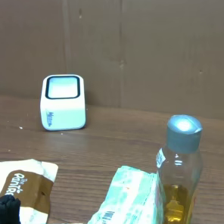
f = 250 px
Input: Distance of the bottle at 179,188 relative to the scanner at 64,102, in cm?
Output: 36.2 cm
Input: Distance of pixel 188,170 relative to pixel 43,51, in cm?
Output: 55.5 cm
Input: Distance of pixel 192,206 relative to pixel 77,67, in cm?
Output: 50.0 cm
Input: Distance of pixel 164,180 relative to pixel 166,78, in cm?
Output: 40.5 cm
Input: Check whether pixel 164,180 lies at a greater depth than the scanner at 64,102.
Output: no
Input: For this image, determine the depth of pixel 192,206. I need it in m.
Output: 0.228 m
